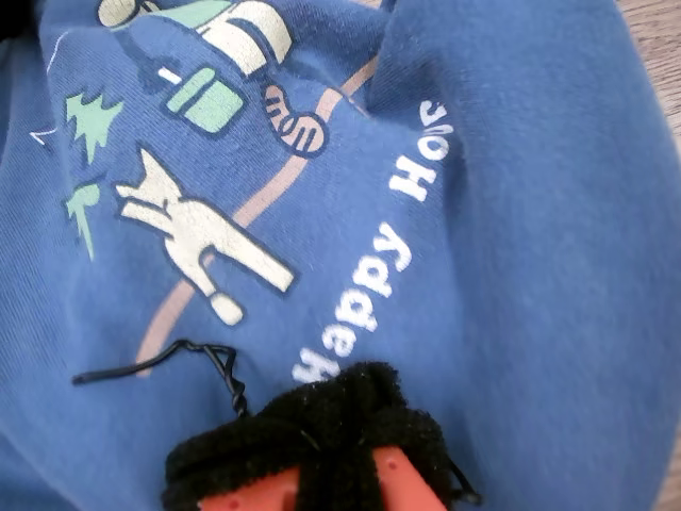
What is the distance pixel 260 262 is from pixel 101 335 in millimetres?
53

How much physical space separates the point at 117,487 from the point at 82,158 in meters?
0.102

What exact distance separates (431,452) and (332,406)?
24 mm

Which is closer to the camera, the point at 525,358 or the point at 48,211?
the point at 525,358

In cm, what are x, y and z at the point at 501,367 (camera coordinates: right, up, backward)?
(4.8, -2.8, -9.0)

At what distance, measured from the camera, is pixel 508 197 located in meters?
0.094

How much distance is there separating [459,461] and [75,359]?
0.114 meters

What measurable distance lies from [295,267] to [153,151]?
61 mm

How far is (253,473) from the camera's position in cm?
7.8

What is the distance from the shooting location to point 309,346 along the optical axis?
10.2 cm

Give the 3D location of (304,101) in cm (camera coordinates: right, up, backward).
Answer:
(-0.2, 4.9, -11.5)

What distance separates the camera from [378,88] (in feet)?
0.362

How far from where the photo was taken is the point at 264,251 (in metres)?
0.107

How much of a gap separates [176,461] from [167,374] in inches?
1.28

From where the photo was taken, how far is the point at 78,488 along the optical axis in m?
0.102

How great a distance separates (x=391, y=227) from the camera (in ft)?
0.347

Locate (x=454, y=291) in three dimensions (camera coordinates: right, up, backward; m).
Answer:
(0.040, -0.010, -0.099)

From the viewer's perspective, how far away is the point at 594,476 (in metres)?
0.081

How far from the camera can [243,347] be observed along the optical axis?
10.5 cm
